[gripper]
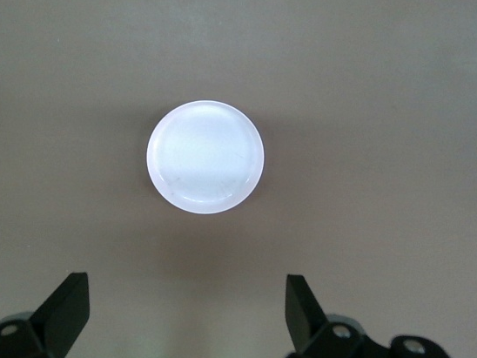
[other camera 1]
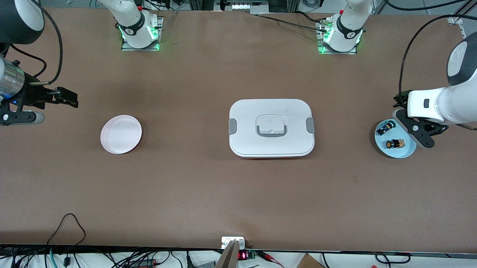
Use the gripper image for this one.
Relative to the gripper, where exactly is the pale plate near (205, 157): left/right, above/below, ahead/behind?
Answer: Right by 0.2 cm, up by 1.9 cm, forward by 38.7 cm
